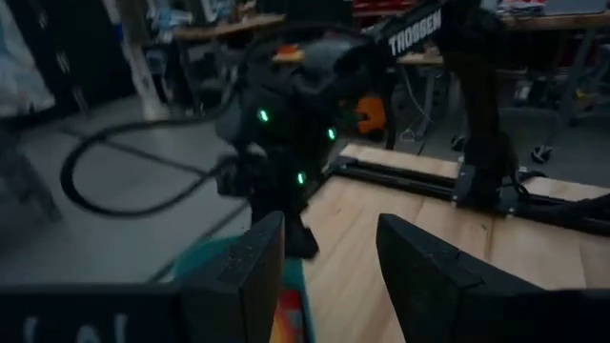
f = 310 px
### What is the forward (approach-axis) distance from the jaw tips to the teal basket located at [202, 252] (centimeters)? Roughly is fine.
About 31cm.

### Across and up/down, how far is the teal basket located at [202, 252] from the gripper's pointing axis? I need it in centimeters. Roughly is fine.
Left by 17cm, down by 22cm.

